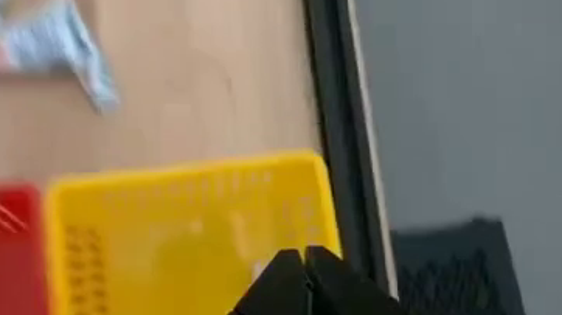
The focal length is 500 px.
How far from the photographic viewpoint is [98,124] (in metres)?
0.255

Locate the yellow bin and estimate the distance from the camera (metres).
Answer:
(173, 256), 0.245 metres

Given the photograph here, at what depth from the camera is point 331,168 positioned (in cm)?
25.8

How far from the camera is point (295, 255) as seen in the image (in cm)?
10.0

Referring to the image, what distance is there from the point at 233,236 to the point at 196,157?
0.046 metres

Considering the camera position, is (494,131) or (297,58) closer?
(297,58)

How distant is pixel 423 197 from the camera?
3.851 ft

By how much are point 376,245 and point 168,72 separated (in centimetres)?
14.2

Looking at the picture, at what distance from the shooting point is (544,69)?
1319mm

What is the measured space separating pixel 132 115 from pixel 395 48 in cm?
107.4

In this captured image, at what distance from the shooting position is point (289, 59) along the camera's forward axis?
282 millimetres

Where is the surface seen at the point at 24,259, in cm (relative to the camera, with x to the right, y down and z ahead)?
(-12.4, 4.9, 23.3)

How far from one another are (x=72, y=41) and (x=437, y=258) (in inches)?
17.87

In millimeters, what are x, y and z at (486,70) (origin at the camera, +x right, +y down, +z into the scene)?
(505, -213, 1283)

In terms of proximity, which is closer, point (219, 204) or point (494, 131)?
point (219, 204)

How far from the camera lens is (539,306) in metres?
1.170

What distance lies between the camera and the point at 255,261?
0.252 m
